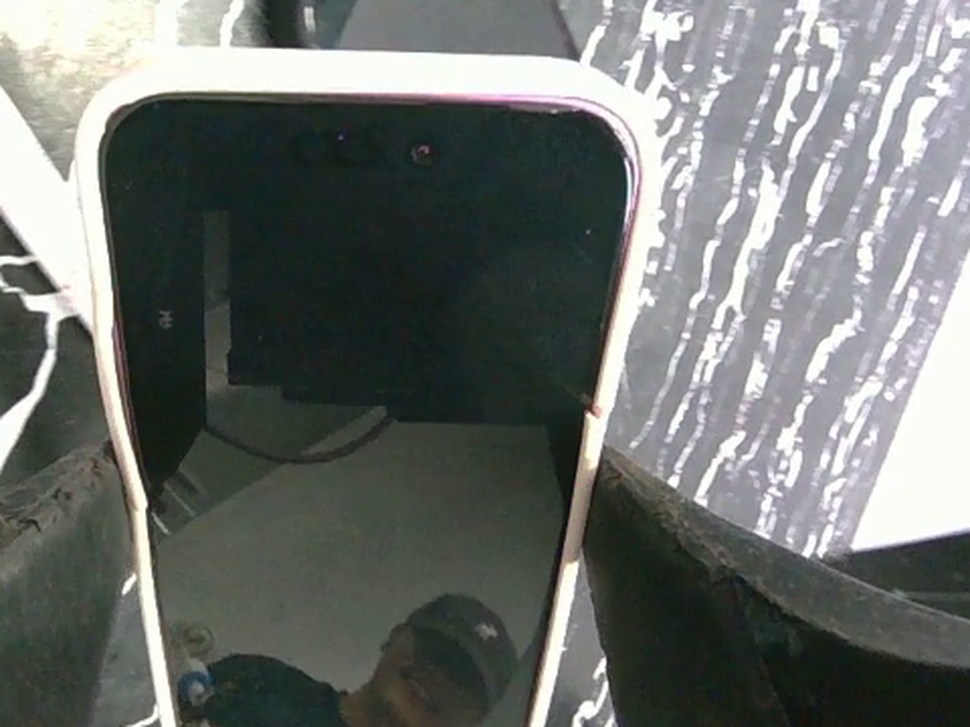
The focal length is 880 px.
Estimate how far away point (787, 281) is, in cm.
44.8
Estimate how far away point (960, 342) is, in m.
0.71
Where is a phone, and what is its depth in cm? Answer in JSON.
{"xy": [364, 211], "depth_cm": 11.2}
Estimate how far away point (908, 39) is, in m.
0.46
